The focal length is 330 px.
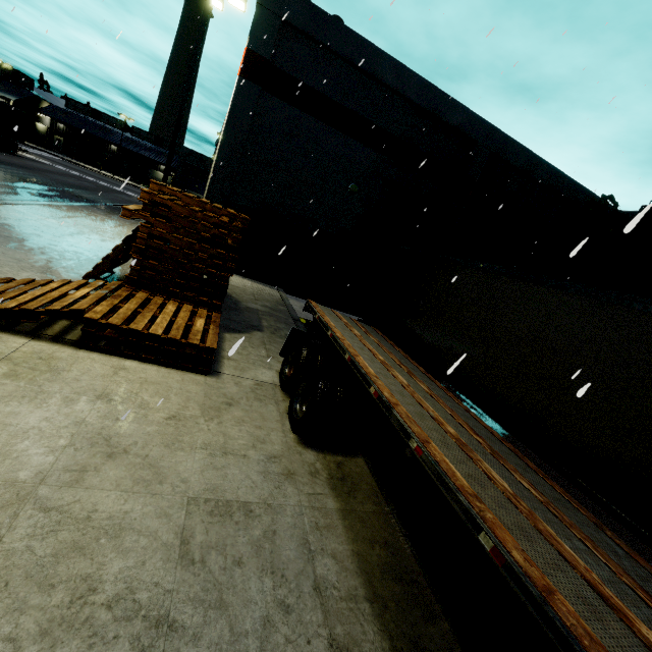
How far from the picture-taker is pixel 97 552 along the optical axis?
2.55m

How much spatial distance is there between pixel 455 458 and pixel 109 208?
76.2ft

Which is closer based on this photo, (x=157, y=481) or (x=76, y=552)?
(x=76, y=552)

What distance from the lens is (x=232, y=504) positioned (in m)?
3.42

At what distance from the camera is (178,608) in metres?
2.41

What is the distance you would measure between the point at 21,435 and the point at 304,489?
3.01 metres

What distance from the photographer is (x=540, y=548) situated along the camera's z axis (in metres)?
2.35

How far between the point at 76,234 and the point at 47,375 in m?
9.26

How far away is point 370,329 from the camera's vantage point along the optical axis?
8.06 metres

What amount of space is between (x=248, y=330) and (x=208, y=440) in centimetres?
461

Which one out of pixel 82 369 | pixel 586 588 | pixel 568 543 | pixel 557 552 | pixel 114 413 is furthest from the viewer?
pixel 82 369

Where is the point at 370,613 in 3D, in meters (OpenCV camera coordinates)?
(0.39, 2.56, 2.90)

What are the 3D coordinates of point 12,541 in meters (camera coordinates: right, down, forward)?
(-2.32, 1.60, 2.41)

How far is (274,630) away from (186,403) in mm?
2998

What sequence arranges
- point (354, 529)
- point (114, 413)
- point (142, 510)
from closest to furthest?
1. point (142, 510)
2. point (354, 529)
3. point (114, 413)

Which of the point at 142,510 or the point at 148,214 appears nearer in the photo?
the point at 142,510

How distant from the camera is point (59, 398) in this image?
3898 millimetres

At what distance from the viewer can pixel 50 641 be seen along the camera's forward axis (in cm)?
201

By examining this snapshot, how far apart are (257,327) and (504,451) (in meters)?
6.67

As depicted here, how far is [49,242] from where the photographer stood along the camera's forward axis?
9.18 meters

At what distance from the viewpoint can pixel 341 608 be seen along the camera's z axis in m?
2.85

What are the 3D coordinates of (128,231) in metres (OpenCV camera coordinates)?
(-9.08, -4.34, 15.01)

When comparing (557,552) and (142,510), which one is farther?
(142,510)
